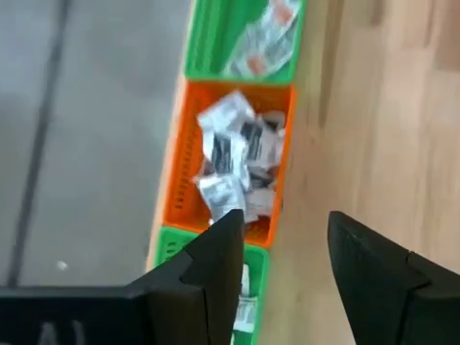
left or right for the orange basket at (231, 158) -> left
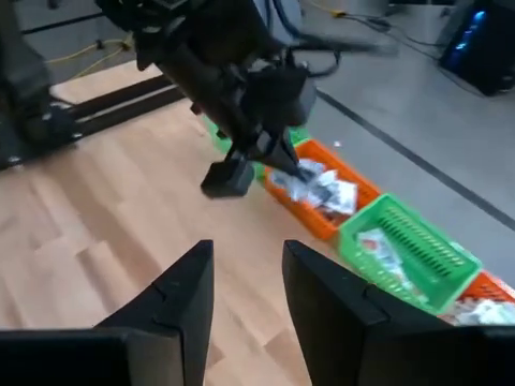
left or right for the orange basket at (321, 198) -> right
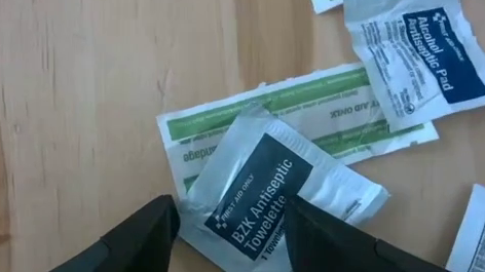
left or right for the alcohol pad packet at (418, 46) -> right
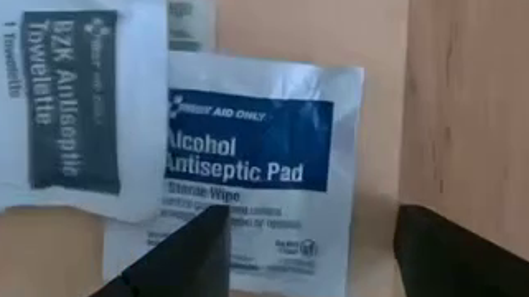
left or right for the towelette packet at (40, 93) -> left
